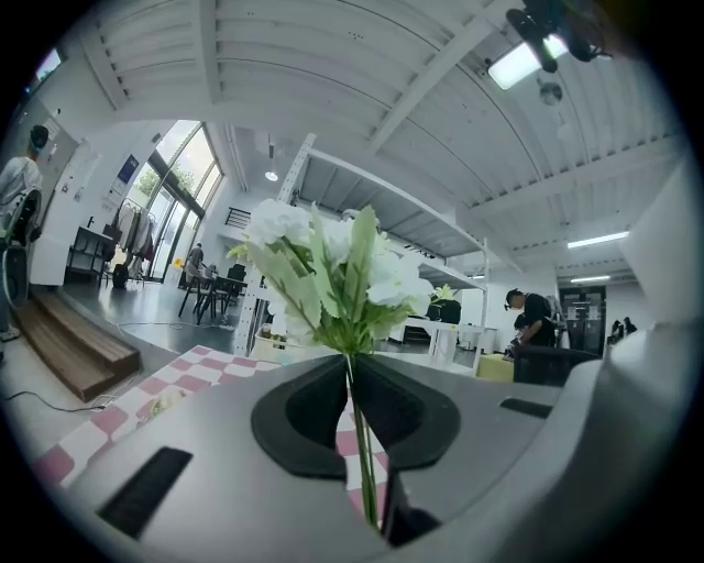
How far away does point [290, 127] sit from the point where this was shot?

135.7 cm

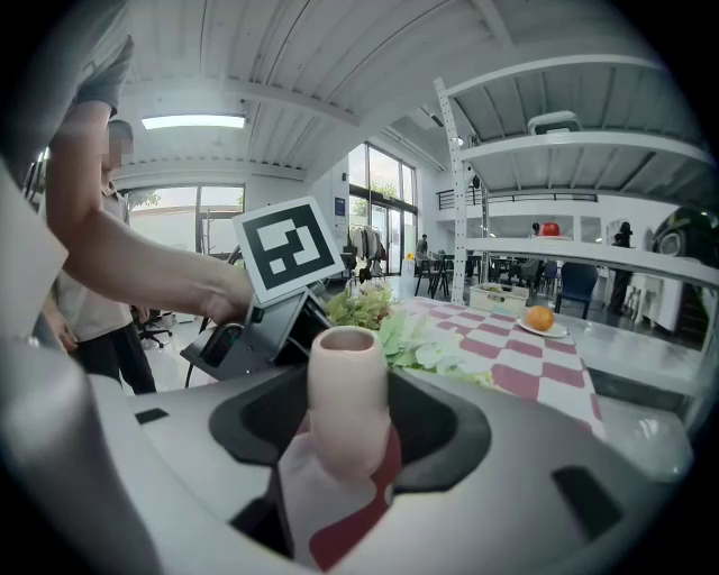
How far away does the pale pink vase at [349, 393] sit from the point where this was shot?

8.1 cm

